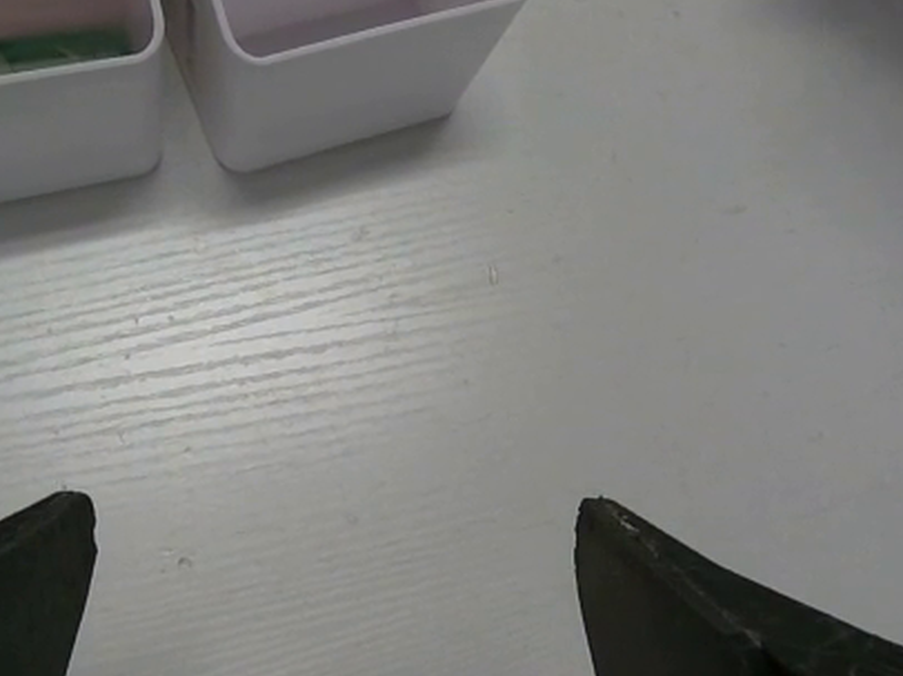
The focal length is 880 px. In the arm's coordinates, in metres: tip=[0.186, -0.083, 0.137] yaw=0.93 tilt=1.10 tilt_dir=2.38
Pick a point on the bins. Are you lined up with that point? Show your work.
Bins: pixel (336, 76)
Where the gripper would land if lowered vertically: (250, 551)
Offset right in the picture ≈ 0.014 m
Offset up in the picture ≈ 0.132 m
Picture right, in the arm's axes = (cos(yaw), sin(yaw)) = (cos(0.93), sin(0.93)) = (0.598, 0.802)
Picture up, in the arm's axes = (-sin(yaw), cos(yaw)) = (-0.802, 0.598)
Move = offset right * picture right + offset up * picture up = 0.014 * (0.598, 0.802) + 0.132 * (-0.802, 0.598) = (-0.097, 0.090) m
New position = tip + move = (0.186, -0.083) + (-0.097, 0.090) = (0.089, 0.007) m
Length of the move = sqrt((-0.097)^2 + 0.090^2) = 0.132 m
Lined up (within 0.02 m)? 0.132 >= 0.02, so no
